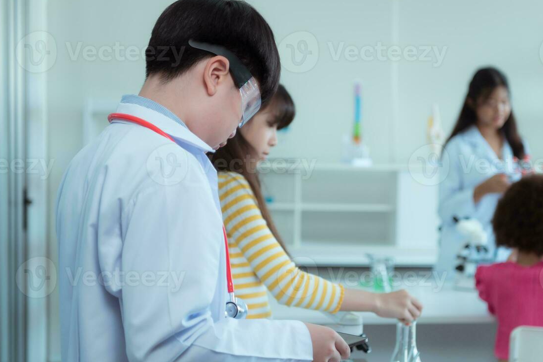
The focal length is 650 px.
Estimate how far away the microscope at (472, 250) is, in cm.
269.1
